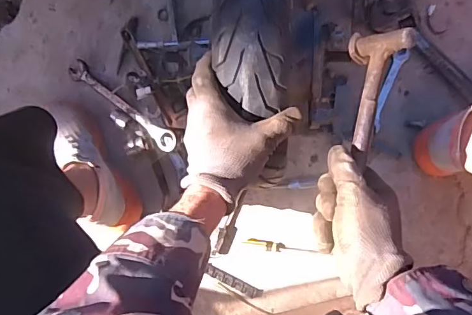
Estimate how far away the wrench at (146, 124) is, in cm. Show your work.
Edge pixels: (71, 65), (176, 149)
Physical size across the line of sight ~ 25.2 cm
Apparent size = sqrt((176 - 71)**2 + (149 - 65)**2) = 134 px
Focal length ~ 450 px
Distance from the camera = focal length * physical size / apparent size = 450 * 25.2 / 134 = 84.6 cm
